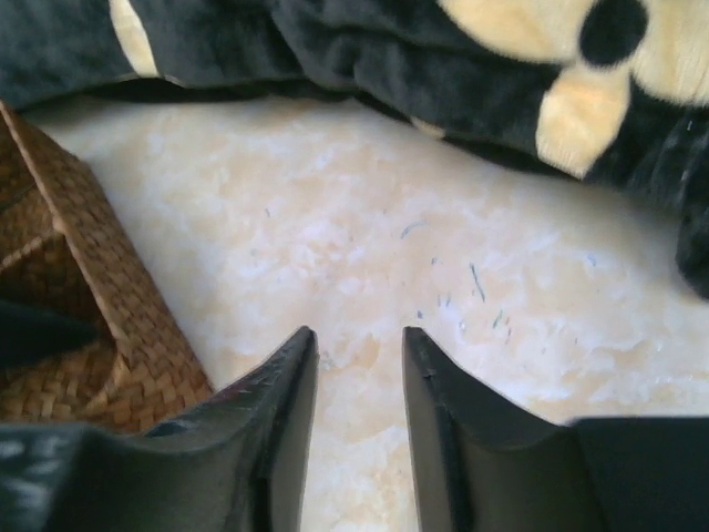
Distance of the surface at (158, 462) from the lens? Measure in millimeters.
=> ~43 millimeters
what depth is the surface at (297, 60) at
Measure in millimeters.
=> ~297 millimeters
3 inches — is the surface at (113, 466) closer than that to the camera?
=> yes
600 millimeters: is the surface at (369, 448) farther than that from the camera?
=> no
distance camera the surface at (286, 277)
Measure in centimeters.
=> ~31.3 centimeters
